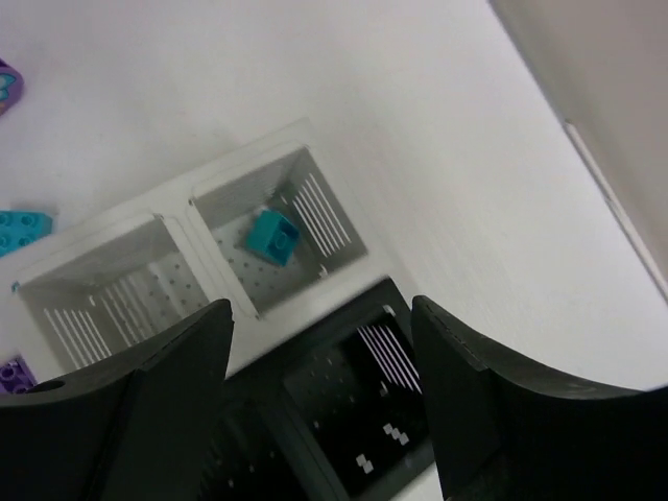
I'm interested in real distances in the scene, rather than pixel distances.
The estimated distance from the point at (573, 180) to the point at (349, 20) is 30.3 centimetres.
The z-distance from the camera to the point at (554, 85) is 48.4 centimetres.
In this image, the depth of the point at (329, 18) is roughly 41.4 centimetres.
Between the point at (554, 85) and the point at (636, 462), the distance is 54.4 centimetres.
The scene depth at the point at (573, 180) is 46.4 centimetres.
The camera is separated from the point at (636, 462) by 4.3 centimetres.
